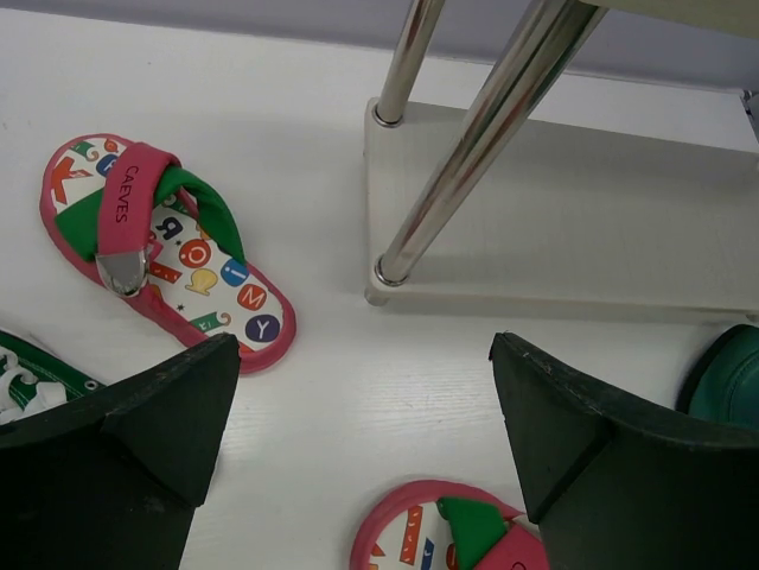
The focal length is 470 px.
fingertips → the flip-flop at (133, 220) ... 0.267 metres
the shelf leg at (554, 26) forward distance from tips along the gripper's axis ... 0.089 metres
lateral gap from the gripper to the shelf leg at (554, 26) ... right: 0.065 metres
